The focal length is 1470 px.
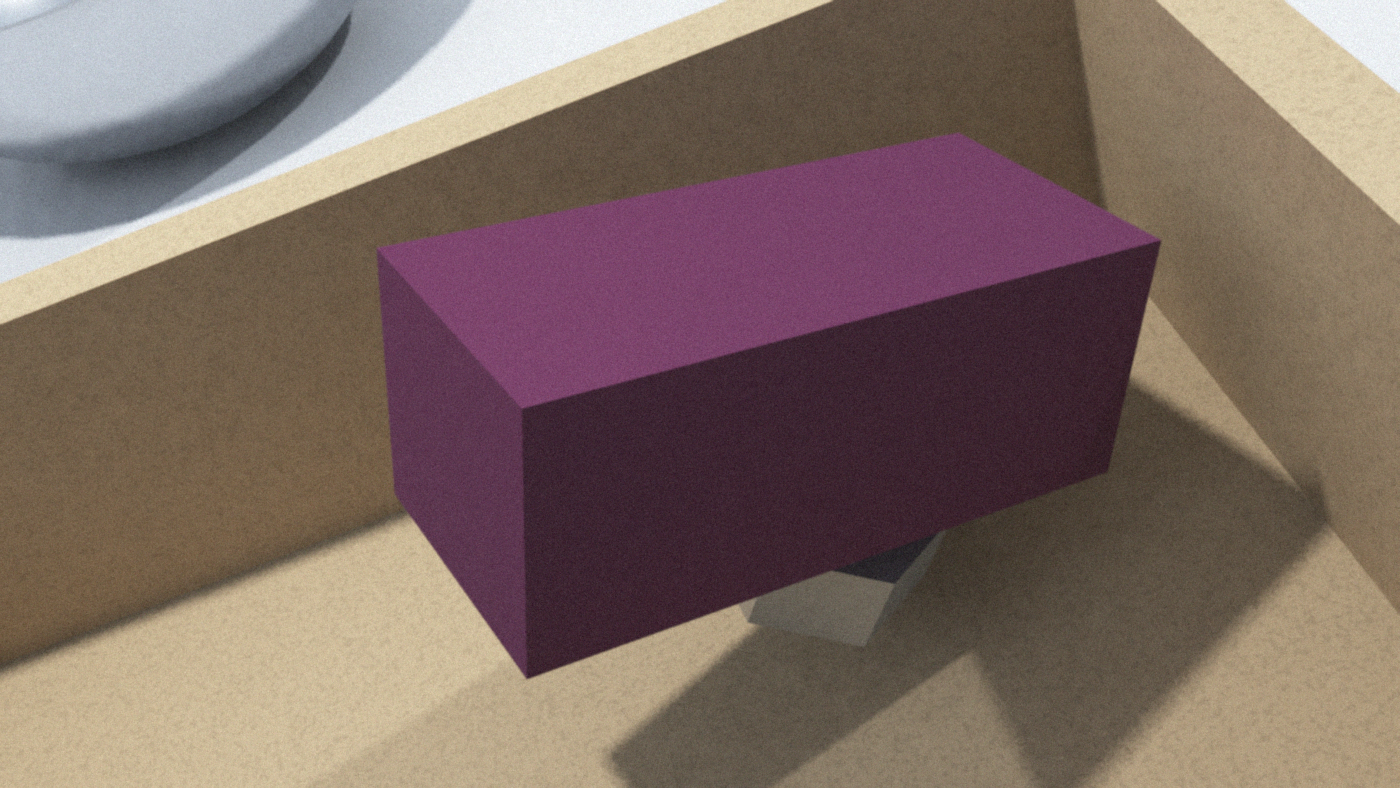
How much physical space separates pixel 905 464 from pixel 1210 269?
3.05 inches

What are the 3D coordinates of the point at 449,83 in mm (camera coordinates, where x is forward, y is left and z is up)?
(430, 73, 91)

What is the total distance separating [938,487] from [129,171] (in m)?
0.332

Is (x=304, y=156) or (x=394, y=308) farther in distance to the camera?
(x=304, y=156)

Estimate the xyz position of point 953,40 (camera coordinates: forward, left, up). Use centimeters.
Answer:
(25.8, -4.4, 6.2)

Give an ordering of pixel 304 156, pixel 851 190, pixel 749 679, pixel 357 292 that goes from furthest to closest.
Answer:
pixel 304 156
pixel 357 292
pixel 749 679
pixel 851 190

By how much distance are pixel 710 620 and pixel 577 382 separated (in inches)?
3.97

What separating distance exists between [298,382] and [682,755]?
0.330 ft

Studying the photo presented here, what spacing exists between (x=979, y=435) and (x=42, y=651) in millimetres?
203

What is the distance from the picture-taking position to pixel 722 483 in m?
0.180

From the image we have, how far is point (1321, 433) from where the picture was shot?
0.221 m

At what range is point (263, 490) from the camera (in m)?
0.287

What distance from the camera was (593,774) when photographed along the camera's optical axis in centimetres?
23.9

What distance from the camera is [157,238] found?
257 mm

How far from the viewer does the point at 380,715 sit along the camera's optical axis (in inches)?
10.27

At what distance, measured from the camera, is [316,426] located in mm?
280

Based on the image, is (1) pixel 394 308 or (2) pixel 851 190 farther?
(2) pixel 851 190

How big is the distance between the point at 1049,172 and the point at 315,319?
0.140 metres

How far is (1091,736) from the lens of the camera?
0.715 feet

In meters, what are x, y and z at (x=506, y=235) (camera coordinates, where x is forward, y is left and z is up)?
(0.194, 0.026, 0.021)

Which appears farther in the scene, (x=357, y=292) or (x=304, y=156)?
(x=304, y=156)

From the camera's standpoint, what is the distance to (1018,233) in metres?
0.202

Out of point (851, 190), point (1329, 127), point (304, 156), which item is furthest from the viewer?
point (304, 156)
